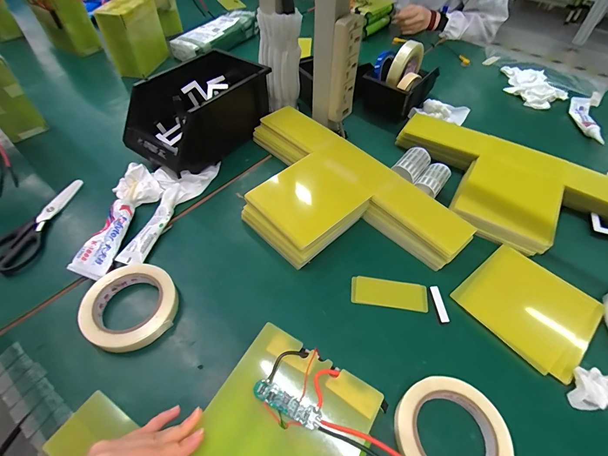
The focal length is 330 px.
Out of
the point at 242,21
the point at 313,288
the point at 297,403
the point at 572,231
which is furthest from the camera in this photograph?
the point at 242,21

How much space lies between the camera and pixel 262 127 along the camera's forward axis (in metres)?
0.645

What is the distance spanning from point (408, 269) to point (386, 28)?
2.866 ft

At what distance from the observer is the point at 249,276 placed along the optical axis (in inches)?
19.02

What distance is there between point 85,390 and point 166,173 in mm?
339

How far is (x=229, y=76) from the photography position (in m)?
0.698

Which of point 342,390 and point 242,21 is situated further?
point 242,21

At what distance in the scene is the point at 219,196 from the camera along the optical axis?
0.576m

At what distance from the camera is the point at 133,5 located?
72.1cm

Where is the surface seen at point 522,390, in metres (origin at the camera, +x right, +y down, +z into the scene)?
(0.251, 0.187, 0.382)

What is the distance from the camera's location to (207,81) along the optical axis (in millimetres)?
659

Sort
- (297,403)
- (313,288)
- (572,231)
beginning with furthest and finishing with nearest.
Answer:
(572,231)
(313,288)
(297,403)

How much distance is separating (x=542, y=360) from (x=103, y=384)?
51.5 cm

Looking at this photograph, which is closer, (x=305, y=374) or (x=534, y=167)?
(x=305, y=374)

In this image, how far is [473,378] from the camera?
0.390 meters

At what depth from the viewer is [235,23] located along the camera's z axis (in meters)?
0.921

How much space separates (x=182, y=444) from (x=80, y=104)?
0.730 metres

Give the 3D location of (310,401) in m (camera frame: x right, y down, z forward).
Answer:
(0.006, 0.160, 0.305)

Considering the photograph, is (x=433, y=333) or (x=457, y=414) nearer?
(x=457, y=414)

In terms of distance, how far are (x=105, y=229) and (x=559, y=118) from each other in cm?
91.8

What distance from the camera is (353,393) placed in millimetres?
313

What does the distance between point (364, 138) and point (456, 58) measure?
0.445 metres

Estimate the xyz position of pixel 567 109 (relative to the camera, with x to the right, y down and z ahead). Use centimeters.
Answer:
(57.6, -25.9, 72.5)
